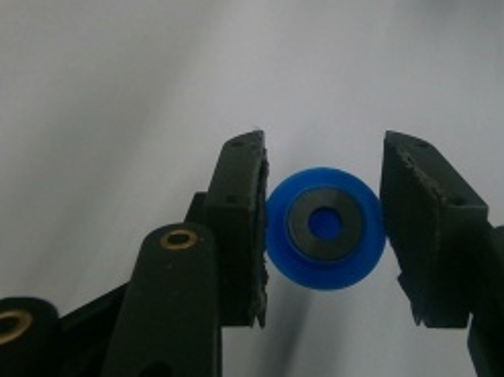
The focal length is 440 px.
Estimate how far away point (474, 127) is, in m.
0.174
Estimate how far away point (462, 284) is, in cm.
7.5
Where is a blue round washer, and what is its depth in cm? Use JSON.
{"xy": [323, 274], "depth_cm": 8.7}
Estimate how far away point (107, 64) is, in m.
0.168
